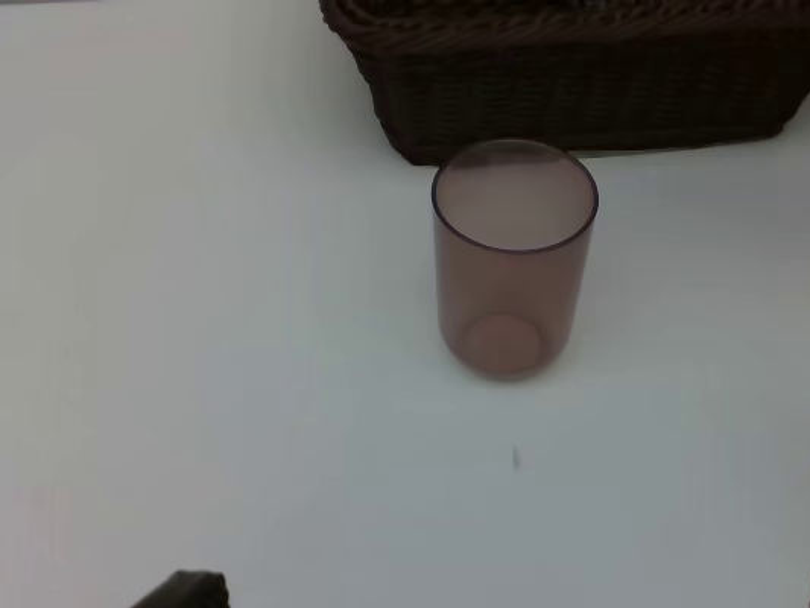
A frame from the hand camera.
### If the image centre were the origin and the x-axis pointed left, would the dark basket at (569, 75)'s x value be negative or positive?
negative

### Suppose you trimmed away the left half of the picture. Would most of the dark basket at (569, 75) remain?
yes

